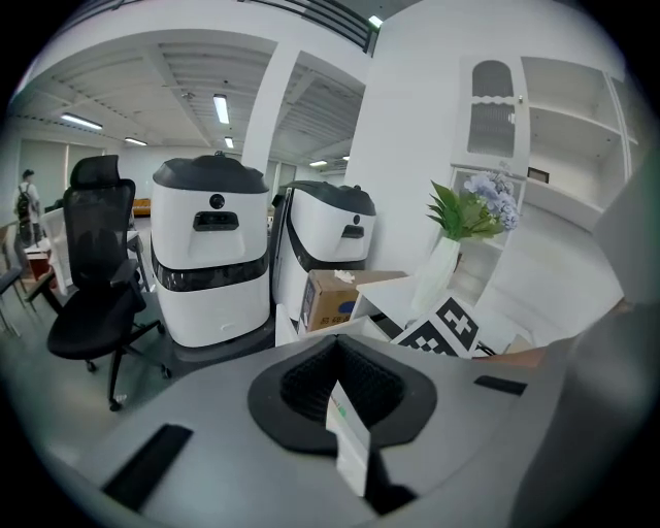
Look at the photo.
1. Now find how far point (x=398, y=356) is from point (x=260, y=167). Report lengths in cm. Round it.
I get 138 cm.
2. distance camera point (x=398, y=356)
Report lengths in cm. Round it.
The camera is 8 cm from point (x=398, y=356).
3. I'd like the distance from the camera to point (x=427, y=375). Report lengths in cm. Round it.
6 cm, roughly.
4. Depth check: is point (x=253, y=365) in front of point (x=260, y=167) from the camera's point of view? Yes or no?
Yes.
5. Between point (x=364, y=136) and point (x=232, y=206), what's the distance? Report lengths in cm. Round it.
roughly 137 cm
